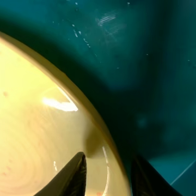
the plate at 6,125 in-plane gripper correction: 5.4 cm left and 1.8 cm up
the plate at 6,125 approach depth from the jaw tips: 0.7 cm
